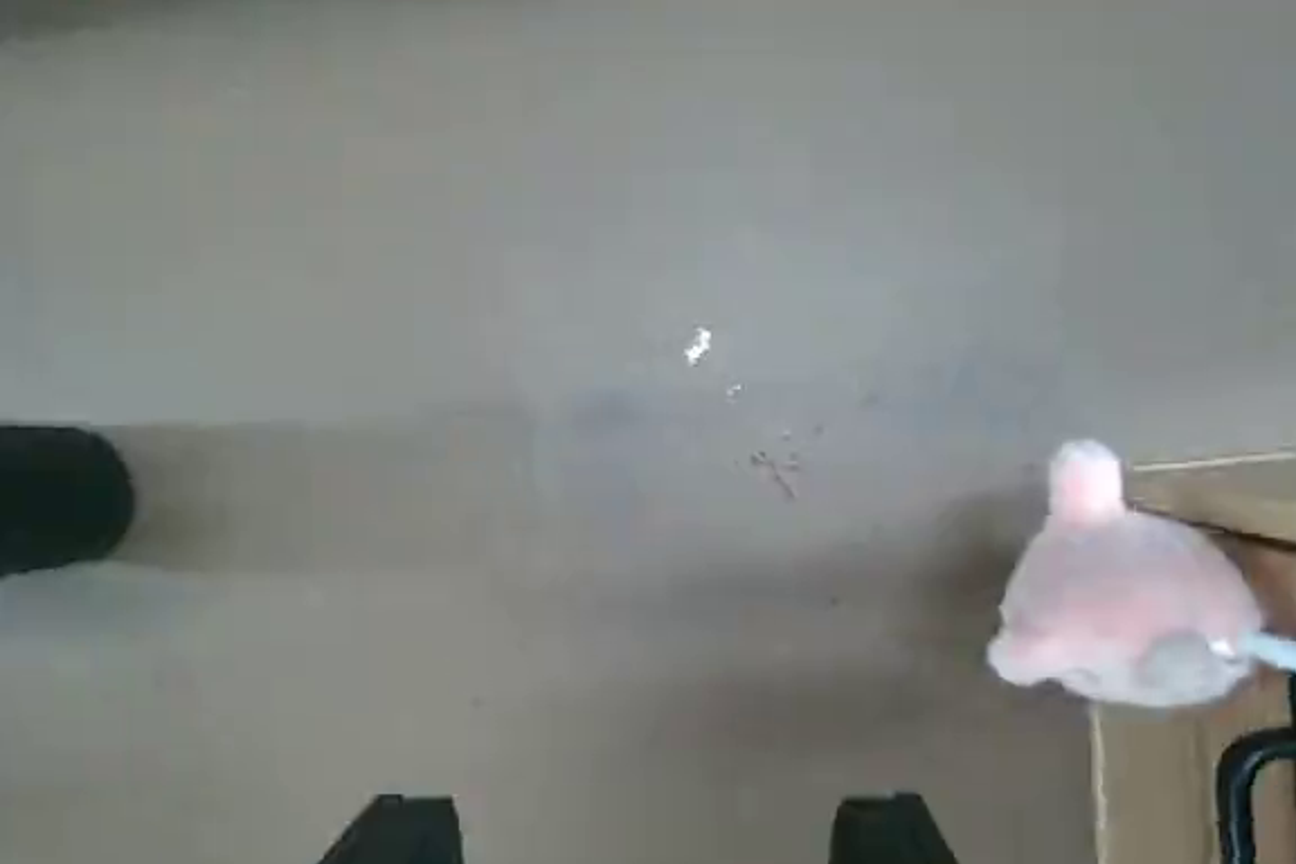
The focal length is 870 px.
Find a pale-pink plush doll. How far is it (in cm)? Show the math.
Position in the image: (1123, 606)
Edge pixels: (1077, 691), (1212, 543)
Apparent span = sqrt((1212 - 1077)**2 + (691 - 543)**2) = 200 px
Actual span ~ 6.9 cm
Distance = focal length * actual span / apparent span = 870 * 6.9 / 200 = 30.0 cm
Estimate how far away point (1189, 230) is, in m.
0.507
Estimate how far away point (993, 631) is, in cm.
54.8
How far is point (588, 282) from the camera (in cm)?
54.3
